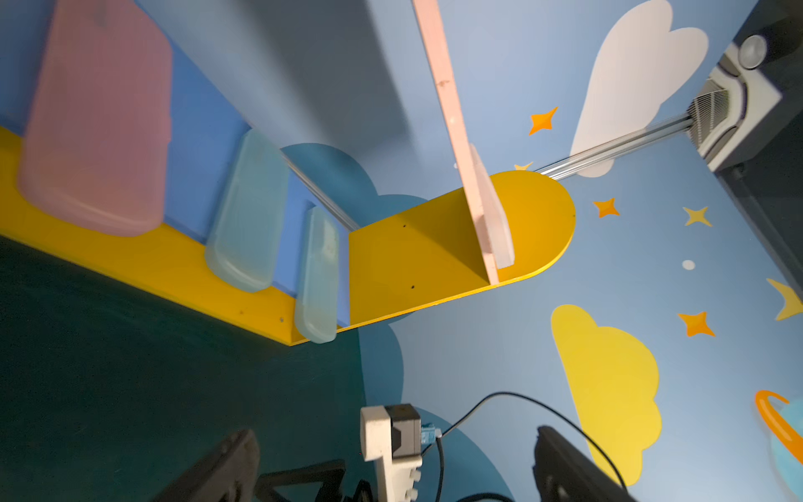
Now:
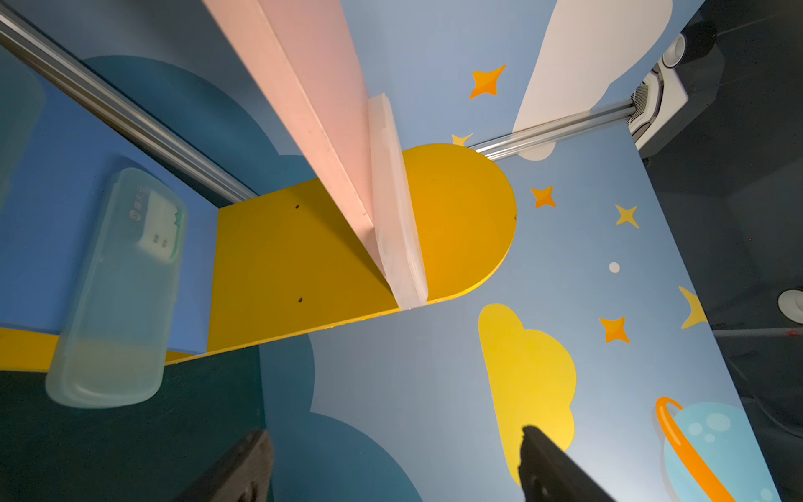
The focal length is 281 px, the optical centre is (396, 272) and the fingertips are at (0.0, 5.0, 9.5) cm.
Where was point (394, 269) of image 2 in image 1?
[496, 236]
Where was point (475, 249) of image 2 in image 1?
[544, 239]
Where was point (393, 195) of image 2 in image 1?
[492, 195]
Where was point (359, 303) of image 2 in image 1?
[457, 285]
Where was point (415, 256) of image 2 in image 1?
[508, 231]
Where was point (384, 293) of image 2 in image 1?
[476, 277]
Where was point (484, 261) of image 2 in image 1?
[553, 246]
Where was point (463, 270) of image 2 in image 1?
[536, 253]
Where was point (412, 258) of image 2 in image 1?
[506, 231]
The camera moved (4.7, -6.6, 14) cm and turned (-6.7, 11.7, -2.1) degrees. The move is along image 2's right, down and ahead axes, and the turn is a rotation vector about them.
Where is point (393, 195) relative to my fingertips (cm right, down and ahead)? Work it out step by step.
In image 1: (492, 195)
Lens distortion: small
Corrected for the turn = (492, 195) rotated by (6.7, -11.7, 2.1) degrees = (437, 166)
Disparity in x = 437 − 393 = 44 px
Pixels from centre = 437 − 396 = 41 px
Depth = (focal length × move right − pixels from centre × move ahead) / disparity = (281 × 4.7 − 41 × 14) / 44 = (1320.7 − 574) / 44 = 746.7 / 44 = 17.0 cm
Right of the camera ≈ -0.1 cm
Down from the camera ≈ -4.3 cm
Offset = (right, down, depth) − fingertips = (-0.1, -4.3, 17.0) − (0.0, 5.0, 9.5) = (-0.1, -9.3, 7.5) cm
Between the fingers? no
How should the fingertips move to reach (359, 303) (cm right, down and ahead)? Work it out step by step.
In image 1: (457, 285)
Lens distortion: small
Corrected for the turn = (457, 285) rotated by (6.7, -11.7, 2.1) degrees = (399, 253)
Disparity in y = 253 − 303 = -50 px
Pixels from centre = 253 − 272 = -19 px
Depth = (focal length × move down − pixels from centre × move ahead) / disparity = (281 × (-6.6) − (-19) × 14) / (-50) = (-1854.6 − (-266)) / (-50) = -1588.6 / (-50) = 31.8 cm
Right of the camera ≈ -4.1 cm
Down from the camera ≈ 3.2 cm
Offset = (right, down, depth) − fingertips = (-4.1, 3.2, 31.8) − (0.0, 5.0, 9.5) = (-4.1, -1.8, 22.3) cm
Between the fingers? no
